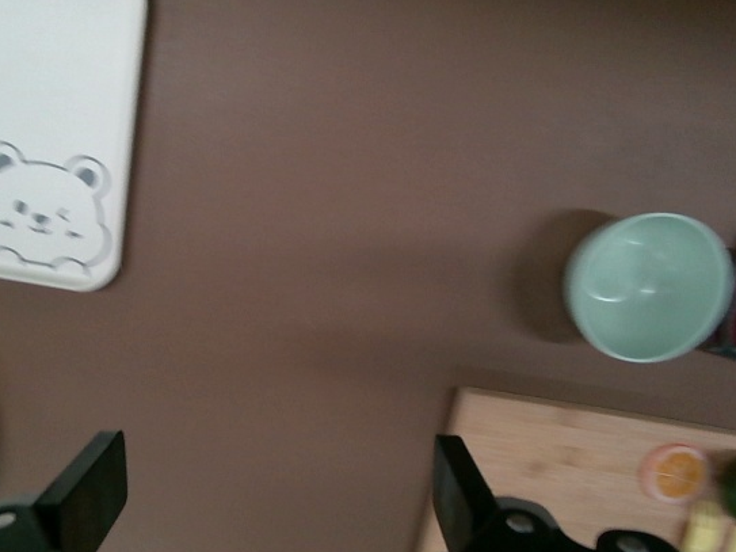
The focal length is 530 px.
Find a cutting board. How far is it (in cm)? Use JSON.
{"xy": [569, 459], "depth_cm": 47.4}
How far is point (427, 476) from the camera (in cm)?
49.0
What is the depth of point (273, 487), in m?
0.49
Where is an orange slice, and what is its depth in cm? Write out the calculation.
Position in the image: (675, 471)
Endpoints: (641, 474), (709, 474)
Span in the image = 709 - 641 = 68 px
Actual span ≈ 6.1 cm
Depth = focal length · actual span / span in the image = 530 · 6.1 / 68 = 47.5 cm
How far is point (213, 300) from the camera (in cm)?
45.8
